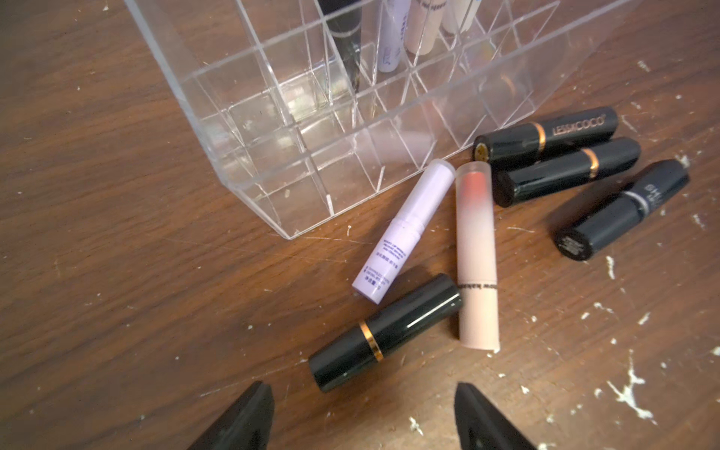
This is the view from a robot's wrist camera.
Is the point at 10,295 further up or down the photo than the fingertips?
up
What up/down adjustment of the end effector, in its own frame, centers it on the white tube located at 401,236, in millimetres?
31 millimetres up
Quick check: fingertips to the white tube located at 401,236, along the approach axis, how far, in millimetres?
58 millimetres
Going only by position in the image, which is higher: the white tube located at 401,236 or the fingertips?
the white tube located at 401,236
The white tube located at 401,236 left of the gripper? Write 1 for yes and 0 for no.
0
